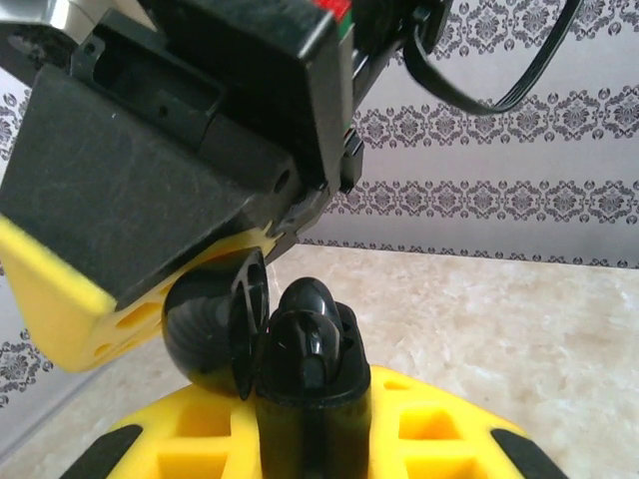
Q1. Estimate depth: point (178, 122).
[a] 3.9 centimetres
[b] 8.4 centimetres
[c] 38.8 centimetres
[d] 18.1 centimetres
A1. [b]

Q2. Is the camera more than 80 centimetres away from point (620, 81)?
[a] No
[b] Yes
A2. [a]

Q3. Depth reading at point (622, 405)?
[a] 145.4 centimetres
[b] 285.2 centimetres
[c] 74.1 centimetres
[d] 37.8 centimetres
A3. [d]

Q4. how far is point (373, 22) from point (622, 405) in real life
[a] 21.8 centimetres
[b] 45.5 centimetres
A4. [b]

